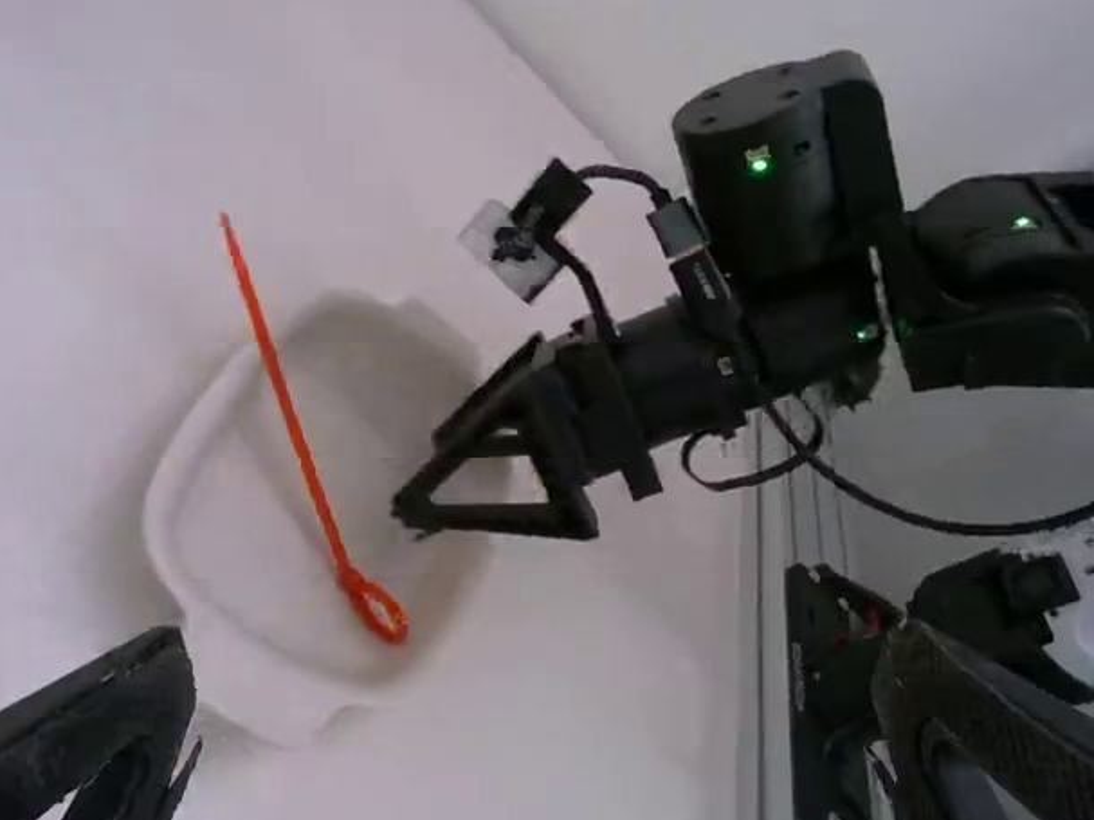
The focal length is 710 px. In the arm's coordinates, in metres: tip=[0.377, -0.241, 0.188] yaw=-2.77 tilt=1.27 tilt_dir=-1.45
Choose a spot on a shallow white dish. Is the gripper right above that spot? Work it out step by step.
Shallow white dish: pixel (184, 491)
Going straight down, the gripper lands: below the image
Offset right in the image ≈ -0.025 m
Offset up in the image ≈ 0.127 m
Image right, in the arm's axes = (cos(yaw), sin(yaw)) = (cos(-2.77), sin(-2.77)) = (-0.932, -0.363)
Image up, in the arm's axes = (-sin(yaw), cos(yaw)) = (0.363, -0.932)
Move = offset right × image right + offset up × image up = -0.025 × (-0.932, -0.363) + 0.127 × (0.363, -0.932) = (0.069, -0.109) m
Target = tip + move = (0.377, -0.241) + (0.069, -0.109) = (0.446, -0.350) m
Distance to move = √(0.069² + (-0.109)²) = 0.129 m
Lined up (within 0.02 m)? 0.129 ≥ 0.02, so no
